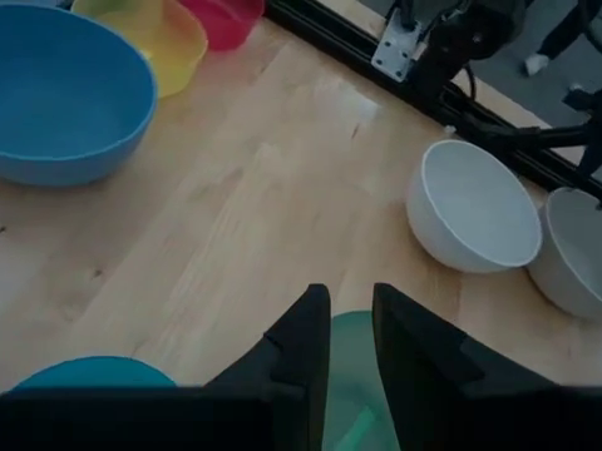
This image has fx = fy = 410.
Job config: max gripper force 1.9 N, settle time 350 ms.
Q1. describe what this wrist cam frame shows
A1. A dark two-fingered gripper is over a light wooden table with several colored and white bowls around it, and black metal hardware along the table edge.

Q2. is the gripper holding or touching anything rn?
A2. Nothing clearly held; fingers look open.

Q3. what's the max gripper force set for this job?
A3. Max gripper force is set to 1.9 N.

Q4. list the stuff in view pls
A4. Blue, yellow, pink-red, teal and white bowls, a round green item, a wooden table, black gripper fingers, a black rail with a metal bracket, and part of a person's foot on the floor.

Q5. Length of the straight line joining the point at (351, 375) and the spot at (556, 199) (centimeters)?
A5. 35 cm

